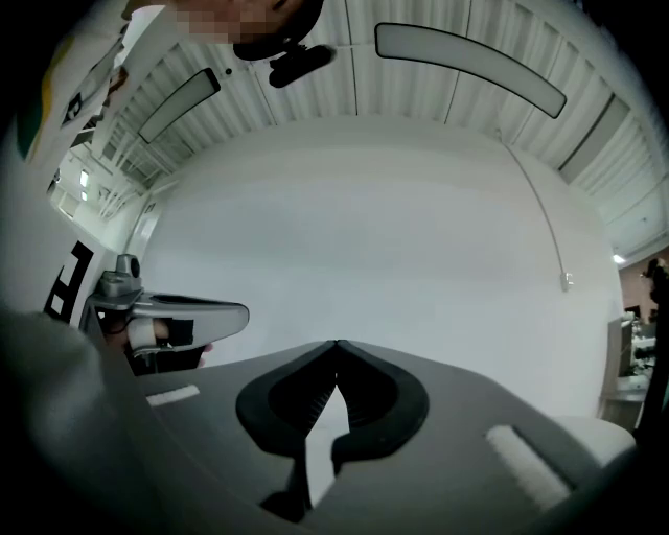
point [290, 131] camera depth (cm) = 104
point [405, 150] camera depth (cm) = 79
point [424, 154] camera depth (cm) = 77
point [294, 216] camera depth (cm) = 70
